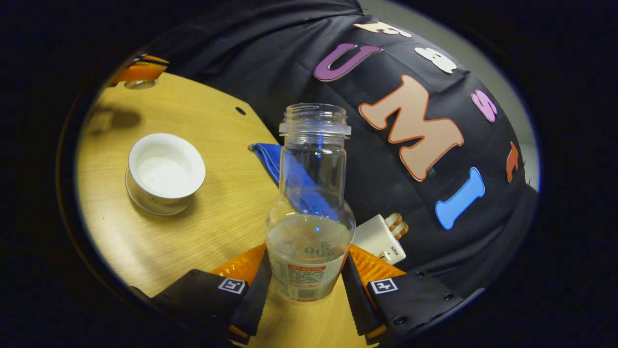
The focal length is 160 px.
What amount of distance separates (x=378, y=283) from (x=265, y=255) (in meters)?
0.090

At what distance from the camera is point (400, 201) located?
19.01 inches

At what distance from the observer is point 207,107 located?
1.354ft

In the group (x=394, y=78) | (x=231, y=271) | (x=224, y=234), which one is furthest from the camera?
(x=394, y=78)

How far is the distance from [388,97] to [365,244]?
1.819 feet

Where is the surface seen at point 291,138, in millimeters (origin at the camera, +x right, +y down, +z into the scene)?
(-10, -25, 84)

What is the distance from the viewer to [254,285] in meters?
0.068

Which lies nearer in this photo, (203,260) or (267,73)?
(203,260)

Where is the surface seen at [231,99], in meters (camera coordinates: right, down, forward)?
(-0.394, -0.451, 0.608)

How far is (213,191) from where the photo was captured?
0.239m

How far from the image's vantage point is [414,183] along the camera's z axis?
45.7 centimetres

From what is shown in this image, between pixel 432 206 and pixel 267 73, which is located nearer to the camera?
pixel 432 206

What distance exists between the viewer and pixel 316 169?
8.5cm

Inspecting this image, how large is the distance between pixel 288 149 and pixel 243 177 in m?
0.291

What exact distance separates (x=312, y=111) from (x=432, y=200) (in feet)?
1.957

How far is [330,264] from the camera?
0.279ft

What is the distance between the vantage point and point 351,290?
0.251 ft
